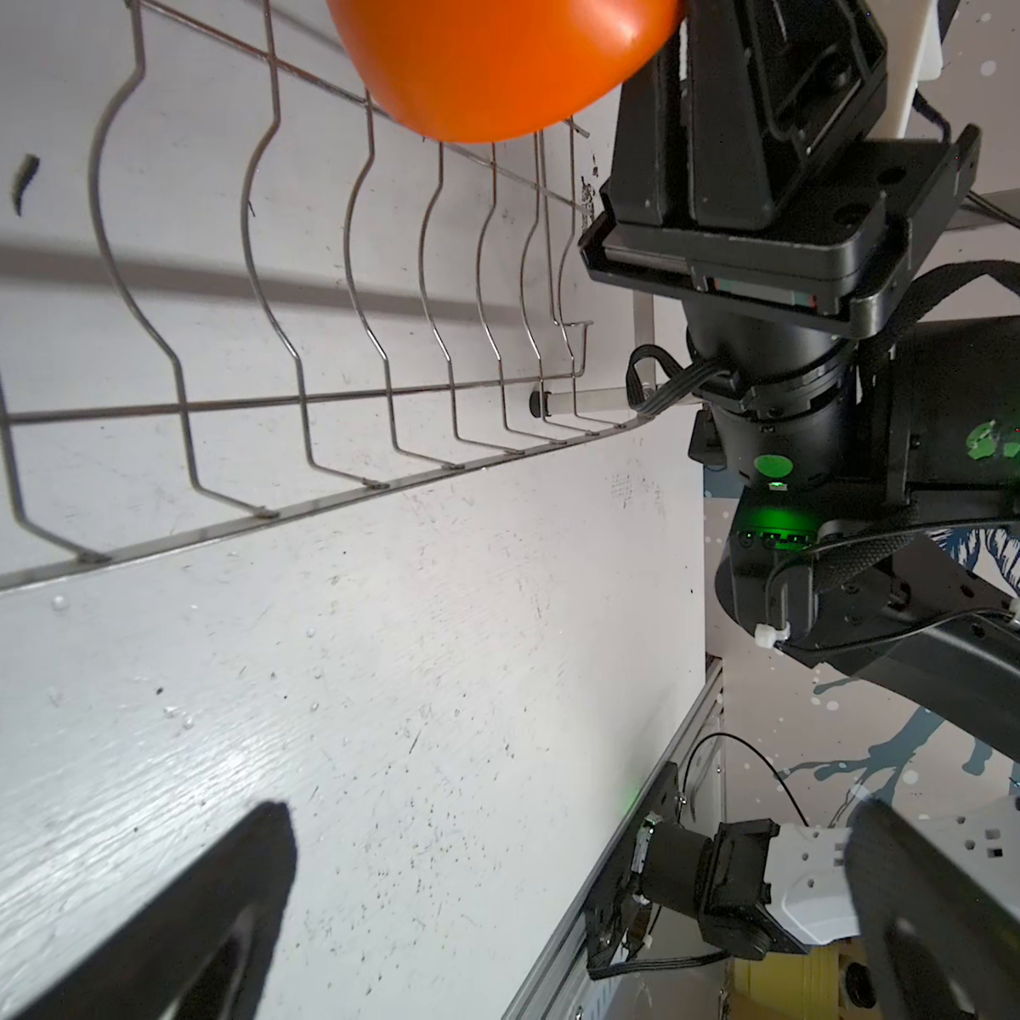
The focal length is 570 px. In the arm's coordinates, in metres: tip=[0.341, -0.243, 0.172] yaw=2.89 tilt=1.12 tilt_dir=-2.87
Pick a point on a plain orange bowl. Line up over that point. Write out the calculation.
Plain orange bowl: pixel (477, 69)
Spot straight below the gripper: (95, 683)
Gap right in the picture ≈ 0.021 m
Gap up in the picture ≈ 0.142 m
Picture right, in the arm's axes = (cos(yaw), sin(yaw)) = (cos(2.89), sin(2.89)) = (-0.969, 0.249)
Picture up, in the arm's axes = (-sin(yaw), cos(yaw)) = (-0.249, -0.969)
Move = gap right × picture right + gap up × picture up = 0.021 × (-0.969, 0.249) + 0.142 × (-0.249, -0.969) = (-0.056, -0.132) m
Goal = tip + move = (0.341, -0.243) + (-0.056, -0.132) = (0.285, -0.375) m
Length of the move = √((-0.056)² + (-0.132)²) = 0.143 m
Lined up before the move (within 0.02 m)? 0.143 ≥ 0.02, so no
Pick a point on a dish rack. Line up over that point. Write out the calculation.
Dish rack: pixel (448, 384)
Spot straight below the gripper: (95, 683)
Gap right in the picture ≈ 0.148 m
Gap up in the picture ≈ 0.106 m
Picture right, in the arm's axes = (cos(yaw), sin(yaw)) = (cos(2.89), sin(2.89)) = (-0.969, 0.249)
Picture up, in the arm's axes = (-sin(yaw), cos(yaw)) = (-0.249, -0.969)
Move = gap right × picture right + gap up × picture up = 0.148 × (-0.969, 0.249) + 0.106 × (-0.249, -0.969) = (-0.170, -0.066) m
Goal = tip + move = (0.341, -0.243) + (-0.170, -0.066) = (0.171, -0.309) m
Length of the move = √((-0.170)² + (-0.066)²) = 0.182 m
Lined up before the move (within 0.02 m)? 0.182 ≥ 0.02, so no
